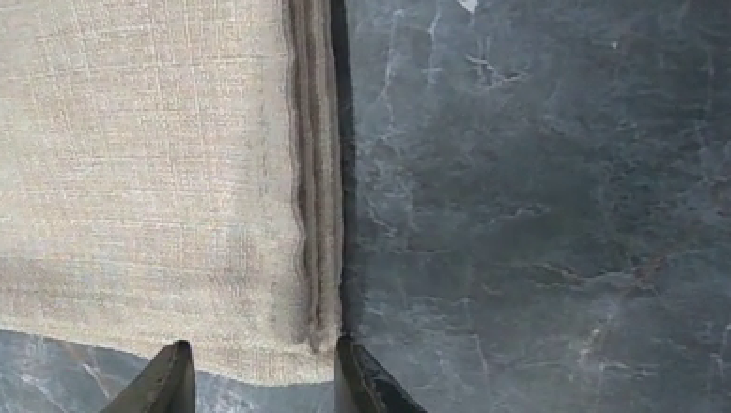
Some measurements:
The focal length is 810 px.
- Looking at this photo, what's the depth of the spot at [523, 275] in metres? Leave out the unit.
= 0.161
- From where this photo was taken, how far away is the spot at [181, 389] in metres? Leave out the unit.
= 0.121
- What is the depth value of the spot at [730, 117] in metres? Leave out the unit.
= 0.141
